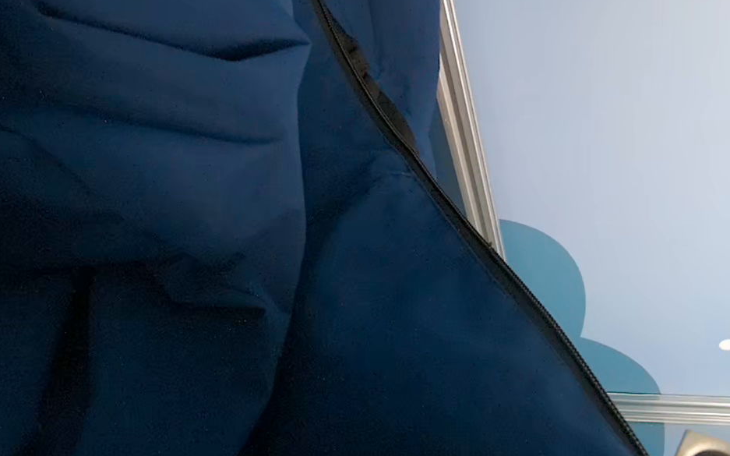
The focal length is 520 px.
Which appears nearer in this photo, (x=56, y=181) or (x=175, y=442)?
(x=56, y=181)

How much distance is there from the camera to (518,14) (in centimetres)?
47.8

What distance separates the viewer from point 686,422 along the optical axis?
2.514 ft

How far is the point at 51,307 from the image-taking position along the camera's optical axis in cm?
20.3

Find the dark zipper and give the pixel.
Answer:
(555, 338)

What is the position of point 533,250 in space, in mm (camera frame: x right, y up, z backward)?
(227, -30, -672)

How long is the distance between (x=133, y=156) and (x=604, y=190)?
53.1 cm

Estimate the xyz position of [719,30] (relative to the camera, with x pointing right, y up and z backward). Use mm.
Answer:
(311, 162, -421)

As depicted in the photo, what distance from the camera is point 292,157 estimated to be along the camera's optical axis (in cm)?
19.6

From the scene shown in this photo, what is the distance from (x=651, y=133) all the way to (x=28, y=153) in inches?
20.51

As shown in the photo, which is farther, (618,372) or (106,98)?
(618,372)

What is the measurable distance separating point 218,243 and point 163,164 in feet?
0.097

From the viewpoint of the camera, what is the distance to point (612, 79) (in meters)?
0.483

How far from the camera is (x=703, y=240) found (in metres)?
0.571

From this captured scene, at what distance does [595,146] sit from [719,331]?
36.6 centimetres

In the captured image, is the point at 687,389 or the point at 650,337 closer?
the point at 650,337

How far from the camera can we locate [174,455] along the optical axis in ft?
0.626

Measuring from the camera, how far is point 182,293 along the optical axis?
0.648 ft
